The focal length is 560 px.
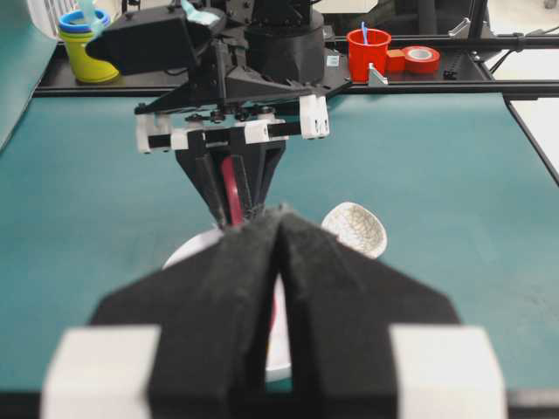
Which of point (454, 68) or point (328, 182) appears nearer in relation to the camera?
point (328, 182)

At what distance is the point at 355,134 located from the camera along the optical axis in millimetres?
748

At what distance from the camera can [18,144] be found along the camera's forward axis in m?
0.745

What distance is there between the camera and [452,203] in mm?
618

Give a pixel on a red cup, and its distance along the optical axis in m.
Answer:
(368, 51), 0.855 m

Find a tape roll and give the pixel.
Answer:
(419,58)

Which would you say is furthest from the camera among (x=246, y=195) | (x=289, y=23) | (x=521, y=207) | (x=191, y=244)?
(x=289, y=23)

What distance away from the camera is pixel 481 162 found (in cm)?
68.5

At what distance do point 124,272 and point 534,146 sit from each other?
0.533 metres

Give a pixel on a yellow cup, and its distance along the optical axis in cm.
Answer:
[77, 64], 87.0 cm

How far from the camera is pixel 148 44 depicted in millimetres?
354

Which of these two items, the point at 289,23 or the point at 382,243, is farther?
the point at 289,23

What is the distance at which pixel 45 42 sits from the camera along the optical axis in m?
0.936

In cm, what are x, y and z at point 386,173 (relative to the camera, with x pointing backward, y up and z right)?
(-67.0, 3.9, 14.1)

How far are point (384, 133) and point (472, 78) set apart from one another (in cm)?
24.3

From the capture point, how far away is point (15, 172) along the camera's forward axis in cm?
68.9

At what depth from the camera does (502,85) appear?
0.845 m

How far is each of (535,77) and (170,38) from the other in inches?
30.81

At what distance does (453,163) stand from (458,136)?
7.1 centimetres

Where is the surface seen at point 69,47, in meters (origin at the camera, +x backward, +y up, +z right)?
(-0.855, 0.245, -0.309)
